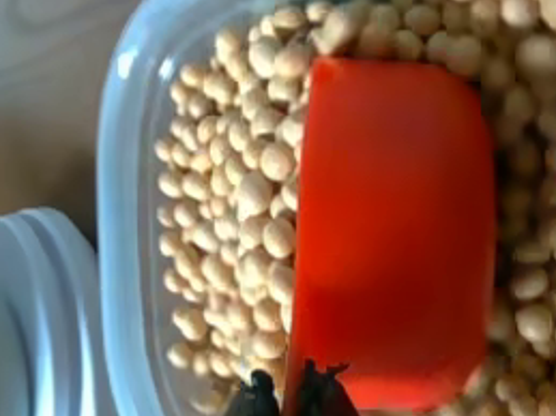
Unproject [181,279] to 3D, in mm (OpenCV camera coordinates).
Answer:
(-24, 17, 169)

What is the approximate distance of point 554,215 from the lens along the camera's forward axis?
0.390 ft

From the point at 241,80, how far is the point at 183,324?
0.060 m

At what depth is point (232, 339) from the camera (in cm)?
16.1

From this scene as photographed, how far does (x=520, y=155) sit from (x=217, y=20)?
70 millimetres

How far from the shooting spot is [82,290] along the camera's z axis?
1.044 feet

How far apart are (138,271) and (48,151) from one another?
0.258 m

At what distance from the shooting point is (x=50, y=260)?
0.327m

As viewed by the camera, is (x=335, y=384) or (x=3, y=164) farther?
(x=3, y=164)

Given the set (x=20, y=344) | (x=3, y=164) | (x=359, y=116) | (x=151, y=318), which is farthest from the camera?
(x=3, y=164)

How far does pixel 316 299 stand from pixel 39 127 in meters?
0.347

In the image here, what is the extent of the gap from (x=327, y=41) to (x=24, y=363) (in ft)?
0.805

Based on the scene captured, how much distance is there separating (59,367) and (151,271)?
0.519 feet

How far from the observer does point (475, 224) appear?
0.368 ft

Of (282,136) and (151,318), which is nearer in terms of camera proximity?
(282,136)

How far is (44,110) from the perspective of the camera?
40.6cm

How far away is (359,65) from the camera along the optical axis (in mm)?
122

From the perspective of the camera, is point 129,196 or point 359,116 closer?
point 359,116

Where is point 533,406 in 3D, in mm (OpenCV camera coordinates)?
(44, 35, 123)

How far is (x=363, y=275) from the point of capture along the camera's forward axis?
0.350 feet

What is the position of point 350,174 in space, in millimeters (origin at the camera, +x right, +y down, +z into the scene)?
(11, -5, 109)

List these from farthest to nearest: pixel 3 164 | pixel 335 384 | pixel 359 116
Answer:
pixel 3 164 → pixel 359 116 → pixel 335 384

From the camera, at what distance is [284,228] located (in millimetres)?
149
